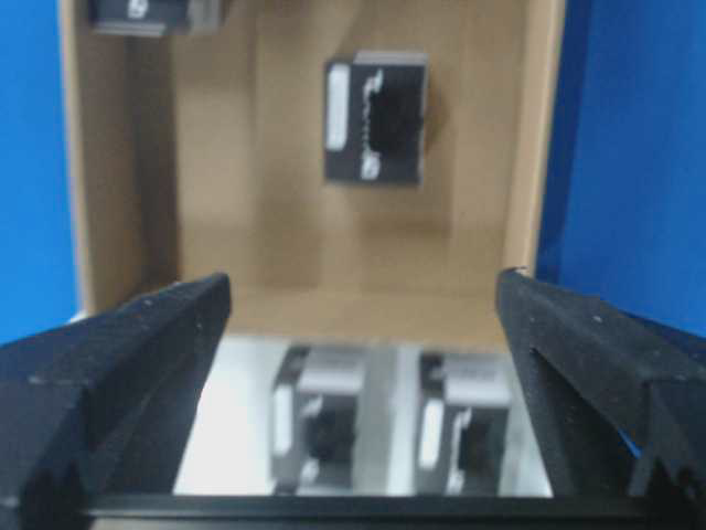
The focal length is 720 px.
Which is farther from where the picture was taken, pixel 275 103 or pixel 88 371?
pixel 275 103

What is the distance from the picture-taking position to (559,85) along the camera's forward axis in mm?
370

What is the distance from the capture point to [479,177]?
389mm

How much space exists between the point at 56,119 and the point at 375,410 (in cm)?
24.8

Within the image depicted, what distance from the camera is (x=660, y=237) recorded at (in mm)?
391

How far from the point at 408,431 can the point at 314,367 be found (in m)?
0.079

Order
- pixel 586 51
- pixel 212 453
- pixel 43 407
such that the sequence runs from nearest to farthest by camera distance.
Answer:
1. pixel 43 407
2. pixel 586 51
3. pixel 212 453

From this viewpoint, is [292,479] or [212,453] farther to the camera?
[212,453]

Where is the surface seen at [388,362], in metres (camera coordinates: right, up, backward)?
(0.024, -0.052, -0.426)

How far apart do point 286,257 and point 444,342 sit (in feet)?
0.357

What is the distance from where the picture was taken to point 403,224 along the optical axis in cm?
40.1

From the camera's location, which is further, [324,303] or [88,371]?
[324,303]

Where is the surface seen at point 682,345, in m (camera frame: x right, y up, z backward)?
(0.049, -0.010, -0.105)

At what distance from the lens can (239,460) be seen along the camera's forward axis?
1.497ft

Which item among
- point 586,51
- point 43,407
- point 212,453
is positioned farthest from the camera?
point 212,453

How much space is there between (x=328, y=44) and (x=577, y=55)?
128mm

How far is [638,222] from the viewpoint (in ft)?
1.276

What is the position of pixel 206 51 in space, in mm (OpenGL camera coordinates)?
(-75, 118, -380)

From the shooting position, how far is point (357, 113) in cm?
33.1

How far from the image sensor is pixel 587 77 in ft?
1.206

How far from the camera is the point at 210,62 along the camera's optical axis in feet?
1.252

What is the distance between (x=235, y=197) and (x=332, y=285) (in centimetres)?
7.5

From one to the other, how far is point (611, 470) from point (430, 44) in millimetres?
291
